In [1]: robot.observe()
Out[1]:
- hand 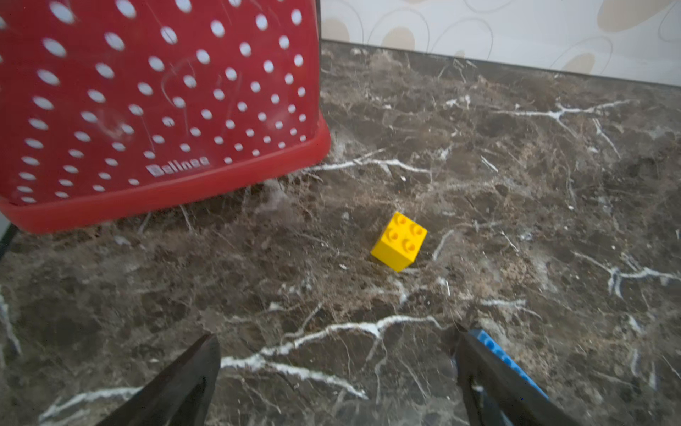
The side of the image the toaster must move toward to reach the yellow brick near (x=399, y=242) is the right.
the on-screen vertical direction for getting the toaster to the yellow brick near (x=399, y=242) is down
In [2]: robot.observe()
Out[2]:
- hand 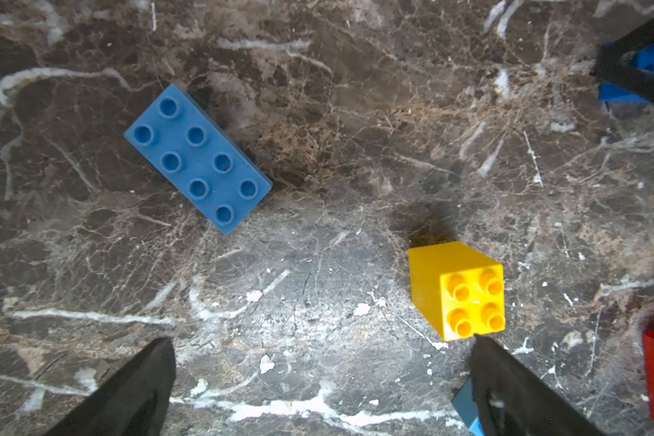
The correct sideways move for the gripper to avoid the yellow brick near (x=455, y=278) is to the left.
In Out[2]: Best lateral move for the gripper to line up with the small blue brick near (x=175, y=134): left.
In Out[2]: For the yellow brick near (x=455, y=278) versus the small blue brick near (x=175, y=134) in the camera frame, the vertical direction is down.
